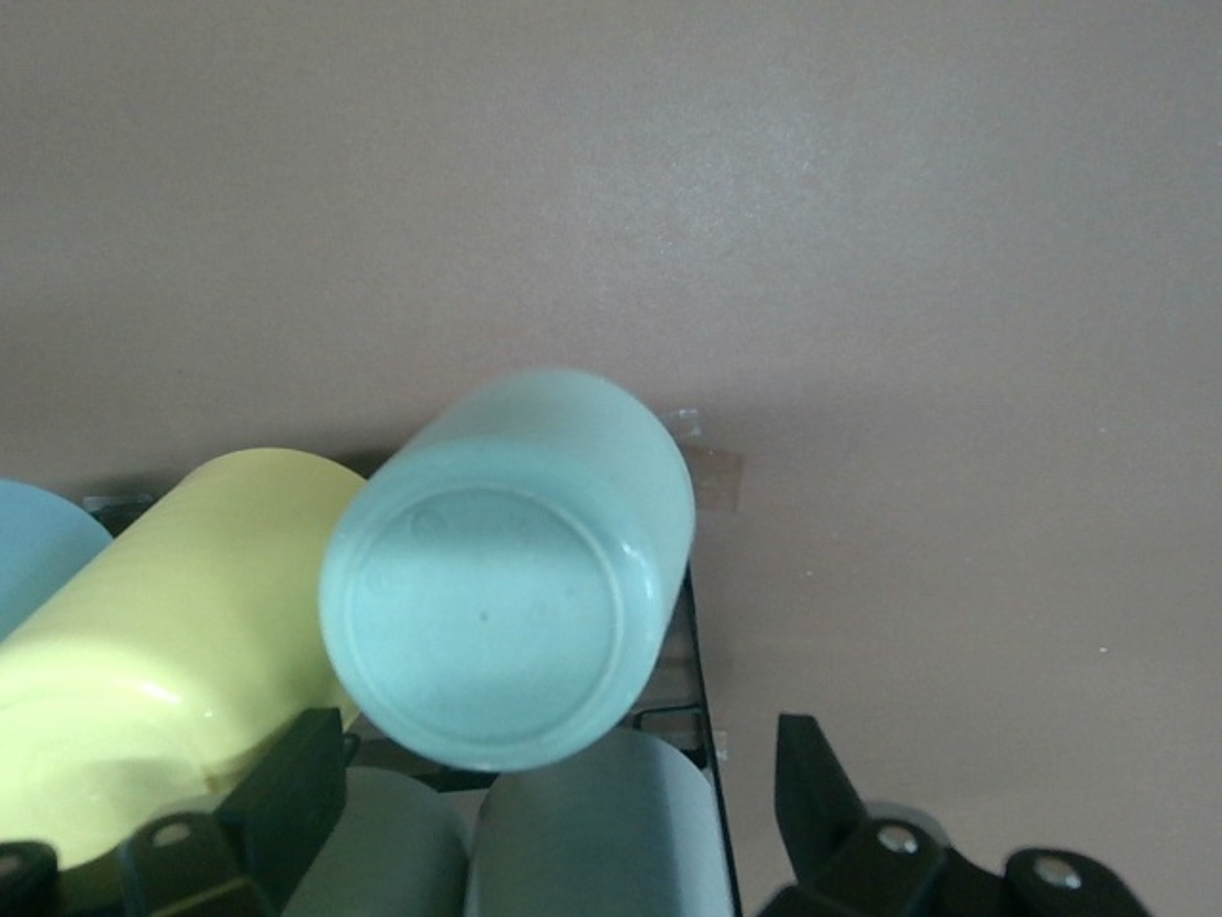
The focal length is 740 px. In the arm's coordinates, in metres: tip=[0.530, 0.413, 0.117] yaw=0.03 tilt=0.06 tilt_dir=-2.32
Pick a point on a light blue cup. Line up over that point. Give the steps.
Light blue cup: at (503, 568)
Where the gripper would land: (597, 566)
Gap right in the image: about -0.006 m
Gap up in the image: about 0.049 m
Image right, in the arm's axes = (cos(yaw), sin(yaw)) = (cos(0.03), sin(0.03)) = (1.000, 0.030)
Image up, in the arm's axes = (-sin(yaw), cos(yaw)) = (-0.030, 1.000)
Move = gap right * image right + gap up * image up = -0.006 * (1.000, 0.030) + 0.049 * (-0.030, 1.000) = (-0.007, 0.049) m
Target = tip + move = (0.530, 0.413) + (-0.007, 0.049) = (0.523, 0.462) m
Length of the move = sqrt((-0.007)^2 + 0.049^2) = 0.049 m
Lined up to begin with (within 0.02 m)? 0.049 >= 0.02, so no
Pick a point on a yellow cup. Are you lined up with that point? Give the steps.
Yellow cup: at (159, 673)
Where the gripper would land: (597, 566)
Gap right in the image: about -0.062 m
Gap up in the image: about 0.032 m (measured parallel to the ground, though from here the point appears below the landing spot)
Image right, in the arm's axes = (cos(yaw), sin(yaw)) = (cos(0.03), sin(0.03)) = (1.000, 0.030)
Image up, in the arm's axes = (-sin(yaw), cos(yaw)) = (-0.030, 1.000)
Move = gap right * image right + gap up * image up = -0.062 * (1.000, 0.030) + 0.032 * (-0.030, 1.000) = (-0.063, 0.030) m
Target = tip + move = (0.530, 0.413) + (-0.063, 0.030) = (0.467, 0.443) m
Length of the move = sqrt((-0.063)^2 + 0.030^2) = 0.070 m
Lined up (within 0.02 m)? 0.070 >= 0.02, so no
